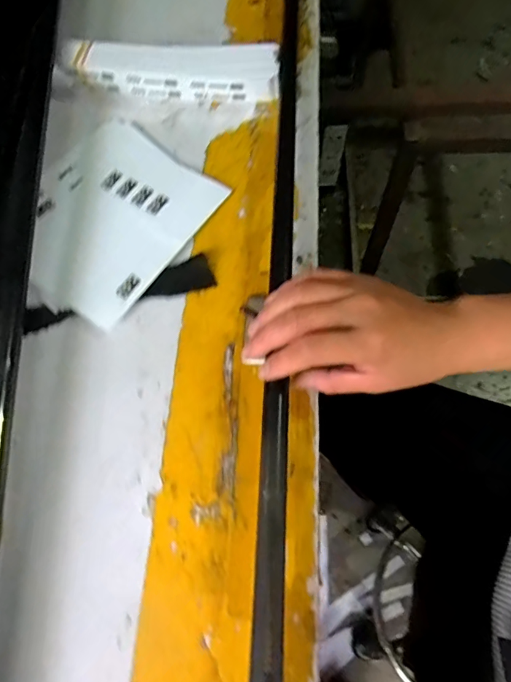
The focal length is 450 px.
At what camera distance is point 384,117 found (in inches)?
44.21

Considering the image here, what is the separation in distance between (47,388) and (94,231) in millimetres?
141

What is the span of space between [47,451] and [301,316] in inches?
8.21

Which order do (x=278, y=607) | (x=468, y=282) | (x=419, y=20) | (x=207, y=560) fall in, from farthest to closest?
1. (x=419, y=20)
2. (x=468, y=282)
3. (x=207, y=560)
4. (x=278, y=607)

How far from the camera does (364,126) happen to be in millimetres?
1147

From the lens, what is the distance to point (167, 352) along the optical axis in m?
0.352

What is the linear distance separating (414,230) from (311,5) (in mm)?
781

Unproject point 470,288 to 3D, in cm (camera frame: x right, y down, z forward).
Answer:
(51.4, -12.5, 108.1)

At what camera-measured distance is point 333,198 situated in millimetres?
1240

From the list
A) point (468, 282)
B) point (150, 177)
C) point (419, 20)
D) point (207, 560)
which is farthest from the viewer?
point (419, 20)

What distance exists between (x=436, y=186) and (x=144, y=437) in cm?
110.5

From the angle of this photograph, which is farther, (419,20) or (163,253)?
(419,20)

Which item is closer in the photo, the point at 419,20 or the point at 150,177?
the point at 150,177

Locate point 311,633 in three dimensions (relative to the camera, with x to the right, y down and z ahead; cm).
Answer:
(3.4, 17.8, 27.6)

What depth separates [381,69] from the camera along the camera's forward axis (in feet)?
3.696

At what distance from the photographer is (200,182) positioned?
0.406 m

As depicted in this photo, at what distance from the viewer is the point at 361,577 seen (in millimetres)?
940

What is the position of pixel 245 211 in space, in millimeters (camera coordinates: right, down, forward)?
(-9, -114, 398)

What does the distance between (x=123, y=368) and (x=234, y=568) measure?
0.542 ft

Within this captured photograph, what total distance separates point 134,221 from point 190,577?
0.284m

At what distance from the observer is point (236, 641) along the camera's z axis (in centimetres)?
27.6

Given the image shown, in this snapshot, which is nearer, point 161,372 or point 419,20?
point 161,372

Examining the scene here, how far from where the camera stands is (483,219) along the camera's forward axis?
45.14 inches
